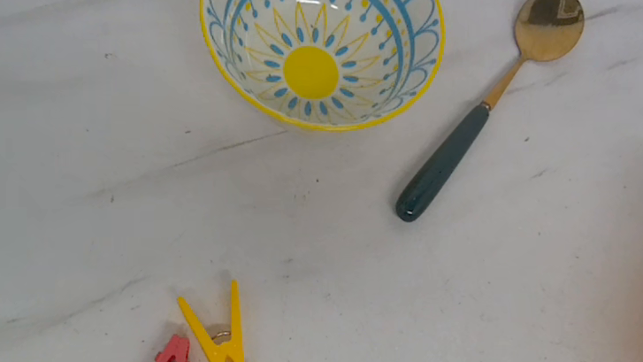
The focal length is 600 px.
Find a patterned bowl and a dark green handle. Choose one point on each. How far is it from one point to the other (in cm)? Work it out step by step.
Patterned bowl: pixel (319, 9), depth ≈ 33.7 cm
Dark green handle: pixel (419, 194), depth ≈ 32.1 cm
Offset in the image plane ≈ 11.3 cm
Depth offset = 33.7 − 32.1 = 1.6 cm
Distance = √(offset in the image plane² + depth offset²) = √(11.3² + 1.6²) = 11.4 cm
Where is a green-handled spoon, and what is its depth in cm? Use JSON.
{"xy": [549, 17], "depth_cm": 35.9}
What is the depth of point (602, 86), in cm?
37.6
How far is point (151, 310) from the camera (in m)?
0.289
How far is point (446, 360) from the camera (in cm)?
30.9
